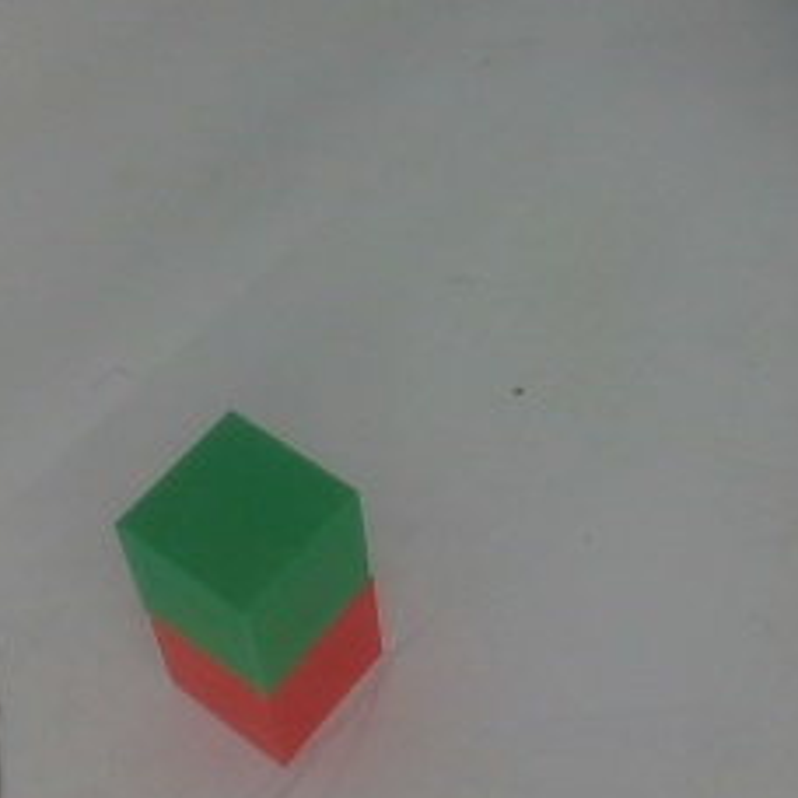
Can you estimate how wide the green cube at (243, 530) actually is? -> 6.5 centimeters wide.
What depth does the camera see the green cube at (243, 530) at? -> The green cube at (243, 530) sits about 43.6 centimeters away.
